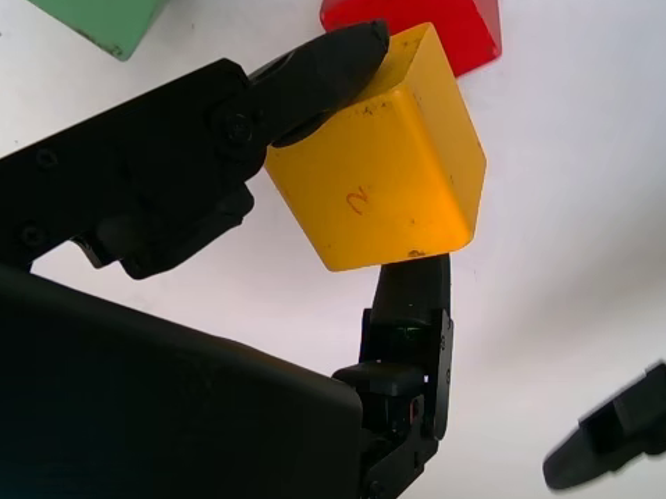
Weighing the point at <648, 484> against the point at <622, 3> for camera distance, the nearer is the point at <622, 3>.
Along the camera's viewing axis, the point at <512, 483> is 0.673 meters out.
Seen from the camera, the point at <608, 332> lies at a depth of 0.396 meters.
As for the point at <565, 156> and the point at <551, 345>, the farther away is the point at <551, 345>.
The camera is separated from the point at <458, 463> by 0.650 meters.
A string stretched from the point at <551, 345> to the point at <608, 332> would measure 0.042 meters.
